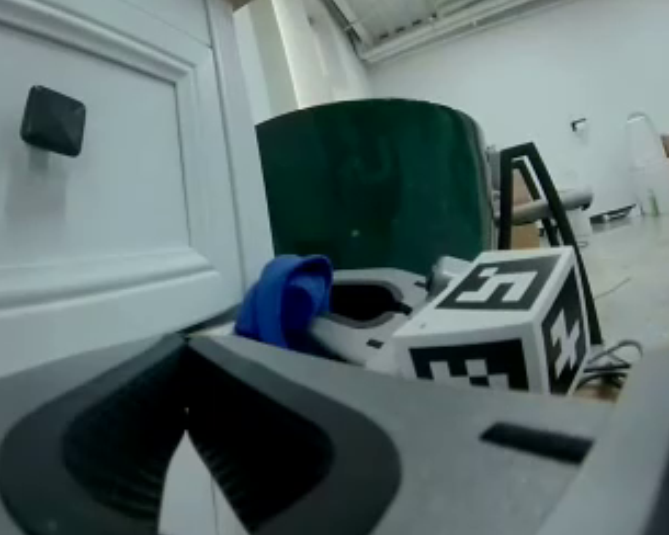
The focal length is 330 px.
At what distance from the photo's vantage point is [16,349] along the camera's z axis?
3.73 inches

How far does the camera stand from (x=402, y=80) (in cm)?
420.7

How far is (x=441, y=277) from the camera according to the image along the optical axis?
0.730ft

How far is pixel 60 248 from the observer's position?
0.388 ft

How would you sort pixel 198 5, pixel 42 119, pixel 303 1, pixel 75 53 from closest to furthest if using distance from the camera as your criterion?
pixel 42 119, pixel 75 53, pixel 198 5, pixel 303 1

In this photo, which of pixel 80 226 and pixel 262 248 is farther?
pixel 262 248

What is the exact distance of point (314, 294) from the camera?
232mm

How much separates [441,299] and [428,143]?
453mm

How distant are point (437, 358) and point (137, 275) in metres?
0.157

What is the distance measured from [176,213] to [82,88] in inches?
3.91

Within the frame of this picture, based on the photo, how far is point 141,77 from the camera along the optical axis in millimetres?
161

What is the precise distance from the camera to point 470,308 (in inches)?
6.80

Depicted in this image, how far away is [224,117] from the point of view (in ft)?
0.796

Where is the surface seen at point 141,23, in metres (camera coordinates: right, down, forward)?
(-0.117, -0.164, 0.153)

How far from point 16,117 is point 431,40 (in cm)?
513.2

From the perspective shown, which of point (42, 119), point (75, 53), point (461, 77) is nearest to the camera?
point (42, 119)

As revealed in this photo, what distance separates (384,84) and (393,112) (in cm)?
435.6

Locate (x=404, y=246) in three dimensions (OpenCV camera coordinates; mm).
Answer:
(118, -33, 599)

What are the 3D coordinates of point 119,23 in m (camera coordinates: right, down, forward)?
(-0.122, -0.151, 0.135)

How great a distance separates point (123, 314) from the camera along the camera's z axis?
14.9 cm

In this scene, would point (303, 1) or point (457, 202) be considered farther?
point (303, 1)

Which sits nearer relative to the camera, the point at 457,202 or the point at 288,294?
the point at 288,294

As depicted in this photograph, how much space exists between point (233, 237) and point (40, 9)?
202mm
